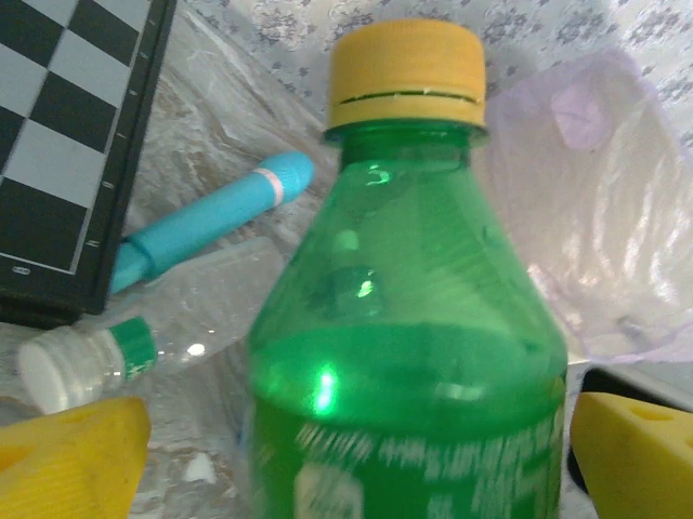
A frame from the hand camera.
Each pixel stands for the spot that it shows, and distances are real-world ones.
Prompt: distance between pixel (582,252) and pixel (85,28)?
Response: approximately 36.3 centimetres

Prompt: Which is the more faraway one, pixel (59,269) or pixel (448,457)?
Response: pixel (59,269)

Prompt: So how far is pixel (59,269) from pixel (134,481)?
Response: approximately 16.0 centimetres

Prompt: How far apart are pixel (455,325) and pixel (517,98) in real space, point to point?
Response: approximately 35.1 centimetres

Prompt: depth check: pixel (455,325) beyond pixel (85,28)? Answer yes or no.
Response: no

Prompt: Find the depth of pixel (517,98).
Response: approximately 36.1 centimetres

